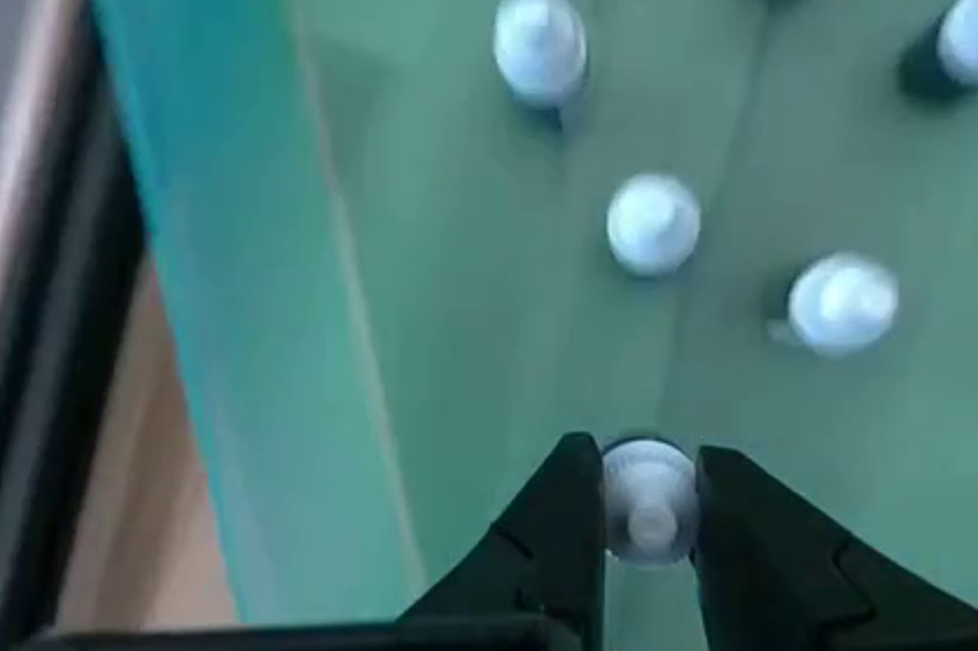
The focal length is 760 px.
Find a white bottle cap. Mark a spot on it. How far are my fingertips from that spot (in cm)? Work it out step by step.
Where the fingertips would meet: pixel (657, 473), depth: about 11.0 cm
White bottle cap: pixel (843, 297), depth: about 13.9 cm
Forward = object depth - fingertip depth = 13.9 - 11.0 = 2.9 cm
Right of the fingertips: about 3.7 cm
Down from the fingertips: about -2.7 cm
Straight-line distance = sqrt(forward^2 + right^2 + down^2) = sqrt(2.9^2 + 3.7^2 + (-2.7)^2) = 5.4 cm
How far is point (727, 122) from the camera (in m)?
0.181
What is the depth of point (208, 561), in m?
0.189
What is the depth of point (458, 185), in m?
0.183
